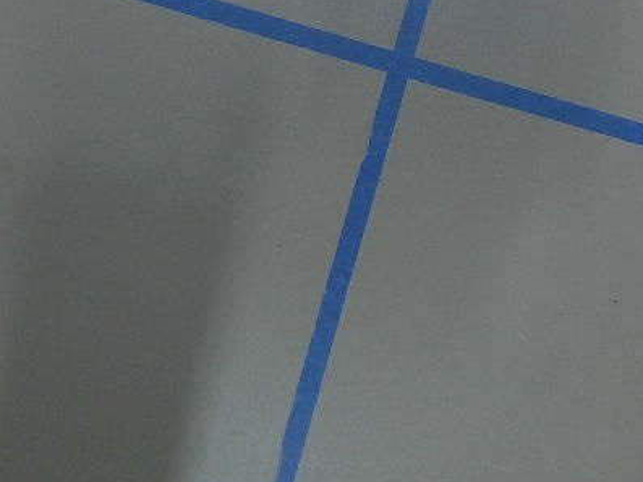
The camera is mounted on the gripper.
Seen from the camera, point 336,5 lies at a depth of 33.4 centimeters.
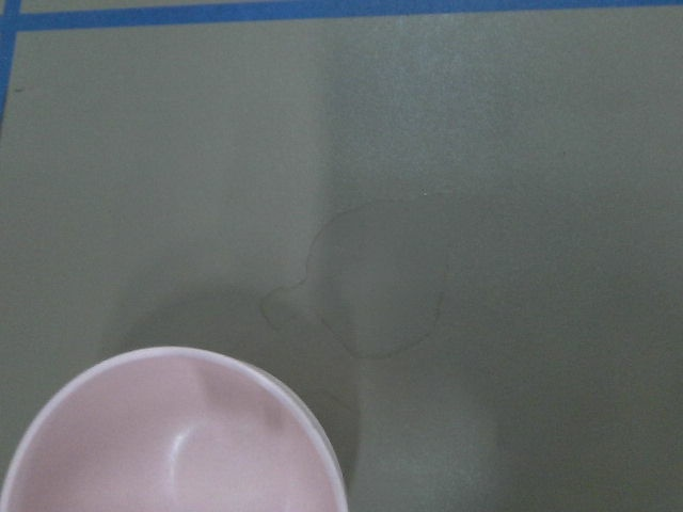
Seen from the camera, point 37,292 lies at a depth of 24.4 centimeters.
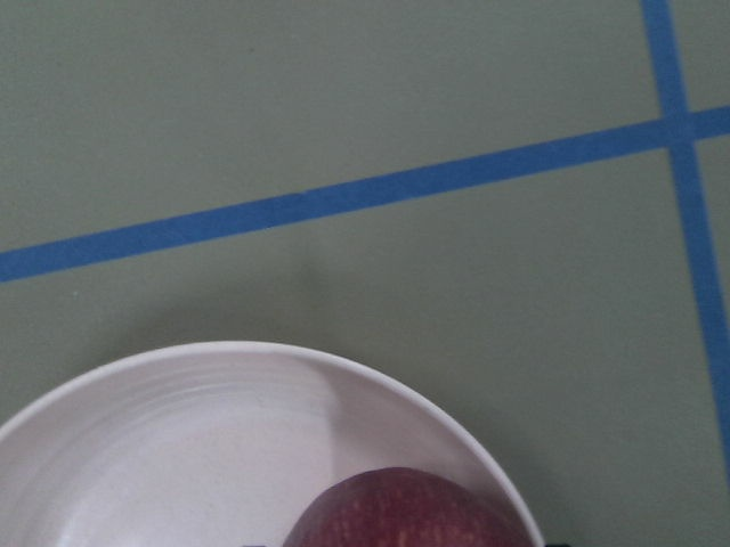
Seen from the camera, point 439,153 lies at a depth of 17.9 centimeters.
